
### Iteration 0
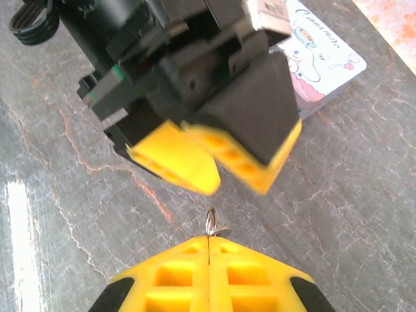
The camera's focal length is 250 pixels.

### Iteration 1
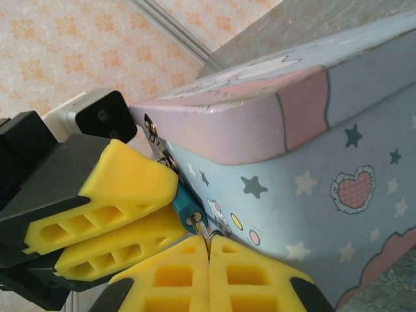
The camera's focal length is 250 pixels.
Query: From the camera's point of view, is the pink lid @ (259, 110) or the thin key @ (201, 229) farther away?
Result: The thin key.
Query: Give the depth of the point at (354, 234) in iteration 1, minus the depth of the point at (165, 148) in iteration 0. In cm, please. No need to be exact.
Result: -8 cm.
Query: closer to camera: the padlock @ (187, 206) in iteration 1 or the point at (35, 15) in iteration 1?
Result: The padlock @ (187, 206) in iteration 1.
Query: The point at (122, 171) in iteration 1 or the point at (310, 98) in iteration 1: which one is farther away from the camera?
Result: The point at (122, 171) in iteration 1.
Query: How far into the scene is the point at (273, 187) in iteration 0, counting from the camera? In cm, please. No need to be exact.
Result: ~31 cm.
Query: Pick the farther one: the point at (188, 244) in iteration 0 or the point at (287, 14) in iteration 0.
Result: The point at (287, 14) in iteration 0.
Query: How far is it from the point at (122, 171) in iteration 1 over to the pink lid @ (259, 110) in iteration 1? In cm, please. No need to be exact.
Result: ~8 cm.
